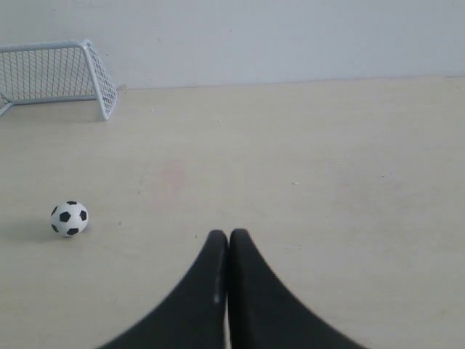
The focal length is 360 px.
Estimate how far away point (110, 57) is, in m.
0.646
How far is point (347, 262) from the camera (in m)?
0.329
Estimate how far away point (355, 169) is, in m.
0.443
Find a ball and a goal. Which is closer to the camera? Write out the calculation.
Ball: at (70, 216), depth ≈ 35.5 cm
Goal: at (65, 70), depth ≈ 61.1 cm
Comparison: 35.5 < 61.1
Closer: ball
